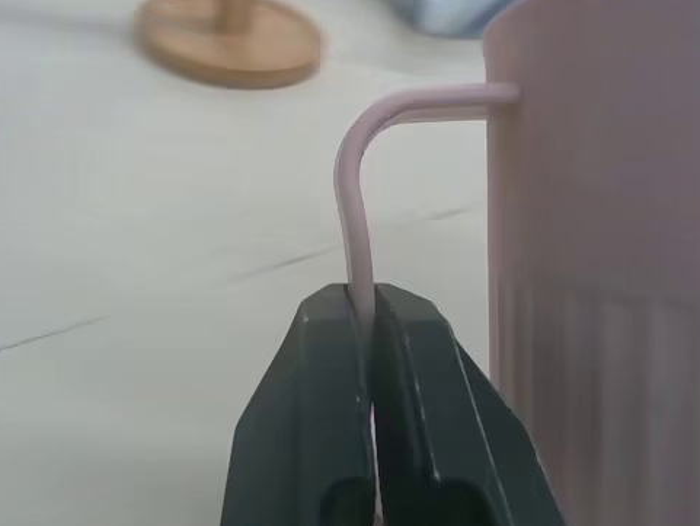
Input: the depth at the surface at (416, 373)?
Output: around 6.8 centimetres
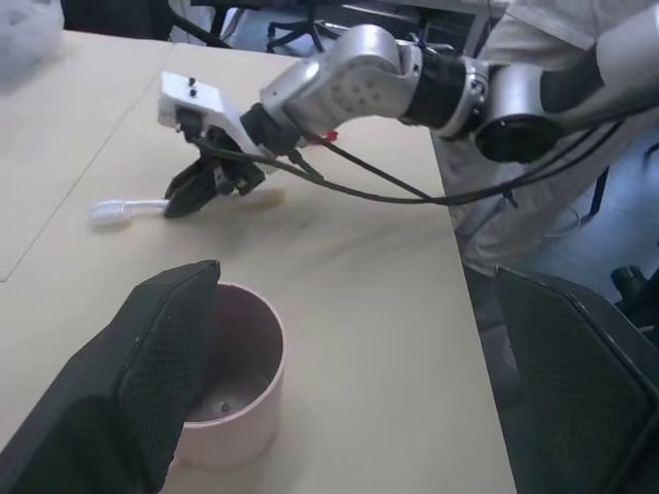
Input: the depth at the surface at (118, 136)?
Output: around 48.9 centimetres
